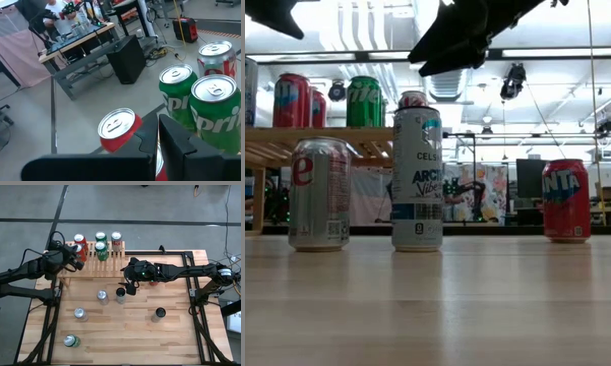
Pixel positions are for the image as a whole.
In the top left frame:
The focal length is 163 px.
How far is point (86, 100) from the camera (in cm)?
258.9
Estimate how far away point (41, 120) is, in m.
2.599
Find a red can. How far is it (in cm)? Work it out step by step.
Location: (117, 127)
Edge pixels: (101, 144), (133, 112)
Span in the image = sqrt((133 - 101)^2 + (144 - 112)^2) = 45 px
Physical span ≈ 5.9 cm
Depth = focal length * physical span / span in the image = 163 * 5.9 / 45 = 21.4 cm
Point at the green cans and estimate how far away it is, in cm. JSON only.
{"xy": [217, 110], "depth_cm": 19.2}
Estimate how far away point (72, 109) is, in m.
2.540
